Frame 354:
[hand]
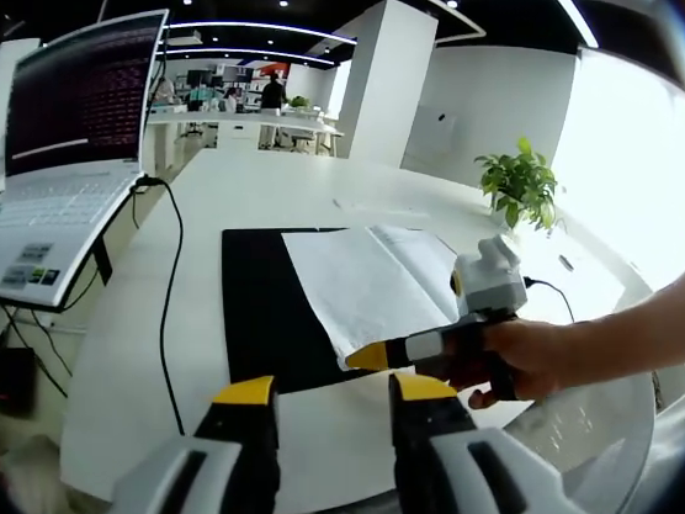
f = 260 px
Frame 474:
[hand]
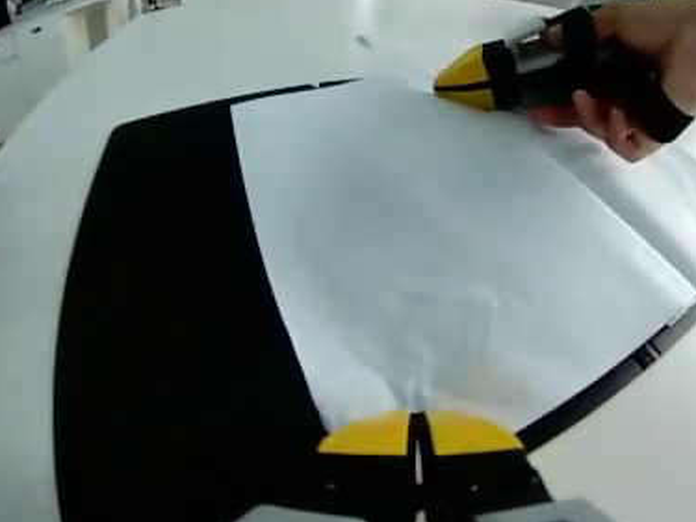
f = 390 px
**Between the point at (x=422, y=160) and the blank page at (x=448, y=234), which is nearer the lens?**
the blank page at (x=448, y=234)

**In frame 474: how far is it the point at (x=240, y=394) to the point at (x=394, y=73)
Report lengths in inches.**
11.8 inches

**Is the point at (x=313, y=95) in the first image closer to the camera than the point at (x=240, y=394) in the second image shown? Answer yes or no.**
no

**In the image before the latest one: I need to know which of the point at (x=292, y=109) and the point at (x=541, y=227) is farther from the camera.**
the point at (x=292, y=109)

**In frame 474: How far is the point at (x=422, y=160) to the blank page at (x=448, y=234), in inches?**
2.5 inches

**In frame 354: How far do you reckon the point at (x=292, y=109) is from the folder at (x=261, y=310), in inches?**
202.1 inches

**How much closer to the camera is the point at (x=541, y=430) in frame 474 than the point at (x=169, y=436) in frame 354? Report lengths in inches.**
1.2 inches

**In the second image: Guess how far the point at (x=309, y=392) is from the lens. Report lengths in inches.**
5.3 inches

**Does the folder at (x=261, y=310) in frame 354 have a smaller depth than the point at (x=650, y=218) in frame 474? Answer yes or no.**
no

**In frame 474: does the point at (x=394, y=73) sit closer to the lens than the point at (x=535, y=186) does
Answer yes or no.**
no

